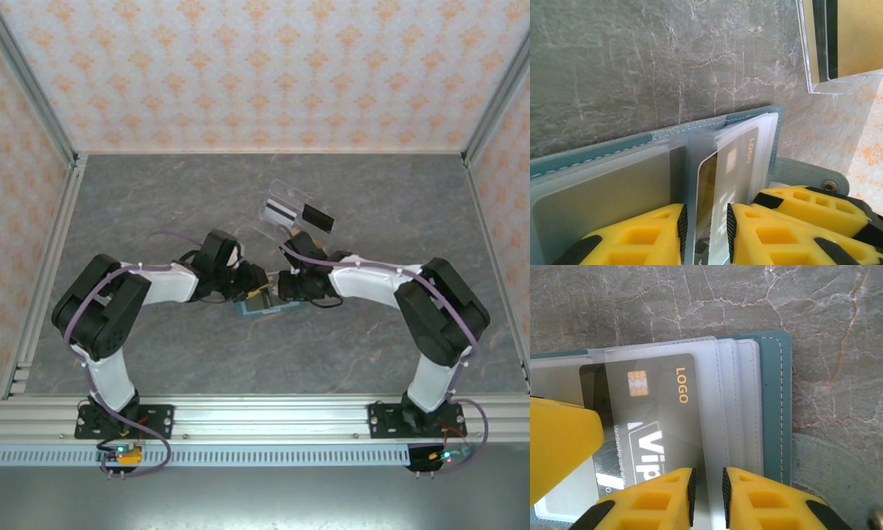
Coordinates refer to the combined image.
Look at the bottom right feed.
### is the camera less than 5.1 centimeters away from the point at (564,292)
Nope

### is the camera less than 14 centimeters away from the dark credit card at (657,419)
Yep

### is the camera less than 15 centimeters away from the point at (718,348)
Yep

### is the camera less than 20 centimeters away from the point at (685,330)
Yep

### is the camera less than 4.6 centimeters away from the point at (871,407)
Nope

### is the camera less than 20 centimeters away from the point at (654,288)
Yep

